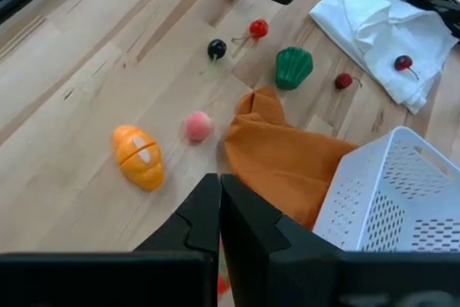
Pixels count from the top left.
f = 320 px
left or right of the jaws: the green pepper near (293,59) Should be right.
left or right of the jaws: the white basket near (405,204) Should be right.
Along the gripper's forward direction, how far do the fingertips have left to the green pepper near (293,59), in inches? Approx. 12 inches.
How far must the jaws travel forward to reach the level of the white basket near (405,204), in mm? Something like 263 millimeters.
